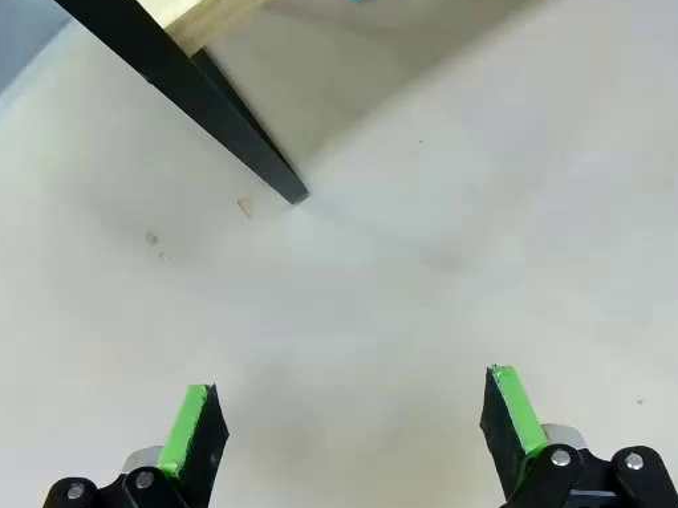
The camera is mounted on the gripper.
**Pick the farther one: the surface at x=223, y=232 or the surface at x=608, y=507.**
the surface at x=223, y=232

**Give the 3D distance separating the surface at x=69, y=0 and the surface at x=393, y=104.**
20.3 cm

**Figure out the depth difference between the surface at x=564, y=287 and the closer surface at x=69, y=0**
16.1 cm

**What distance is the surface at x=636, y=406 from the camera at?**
21.5 cm

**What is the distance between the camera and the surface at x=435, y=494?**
22.7 cm

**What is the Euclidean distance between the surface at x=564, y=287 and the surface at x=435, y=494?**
12.5 cm

